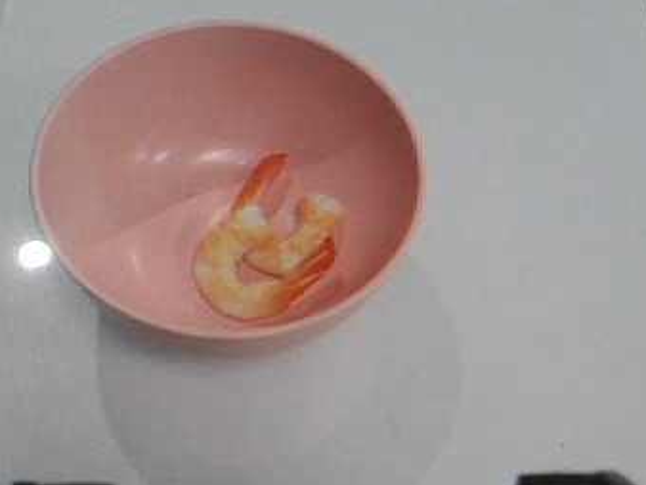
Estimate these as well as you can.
Looking at this photo, what's the depth of the point at (x=12, y=117)?
Roughly 400 millimetres from the viewpoint.
Where along the depth axis is the point at (x=467, y=295), counting from the camera?
370 millimetres or so.
I want to know how far the point at (x=539, y=459) is from the camera.
335 millimetres or so.
How far away from the viewer does the point at (x=606, y=37) sit?
Depth: 453 millimetres.
